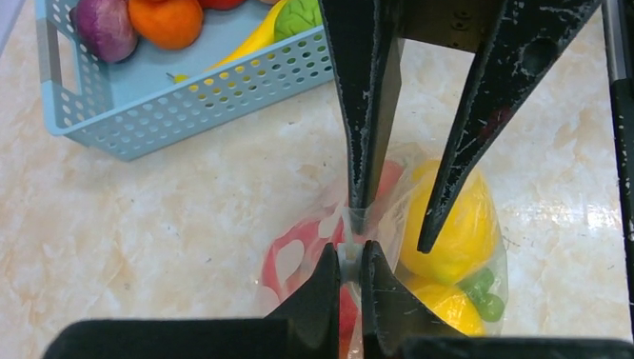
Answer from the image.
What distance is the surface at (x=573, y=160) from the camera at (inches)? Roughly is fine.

14

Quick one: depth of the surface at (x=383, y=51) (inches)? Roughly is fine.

5

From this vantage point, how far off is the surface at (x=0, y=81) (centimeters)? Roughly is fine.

55

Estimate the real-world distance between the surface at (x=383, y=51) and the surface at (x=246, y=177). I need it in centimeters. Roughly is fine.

31

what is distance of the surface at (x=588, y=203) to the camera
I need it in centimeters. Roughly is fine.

33

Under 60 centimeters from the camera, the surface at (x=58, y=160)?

Yes

